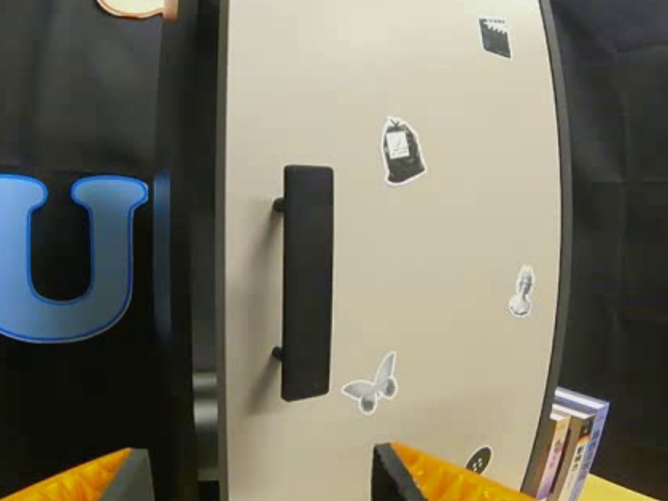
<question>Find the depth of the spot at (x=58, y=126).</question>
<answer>69.3 cm</answer>
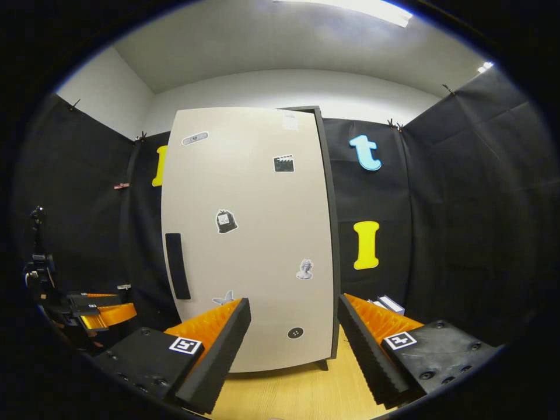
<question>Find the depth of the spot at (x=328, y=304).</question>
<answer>33.7 cm</answer>
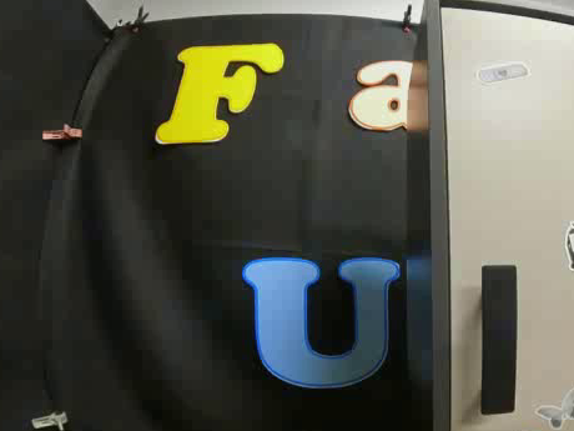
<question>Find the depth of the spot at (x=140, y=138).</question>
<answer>90.6 cm</answer>
